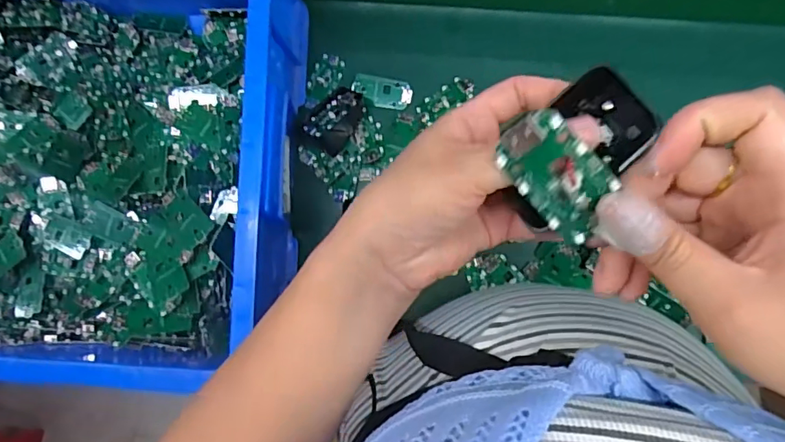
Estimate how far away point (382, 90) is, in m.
0.550
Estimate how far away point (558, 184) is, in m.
0.202
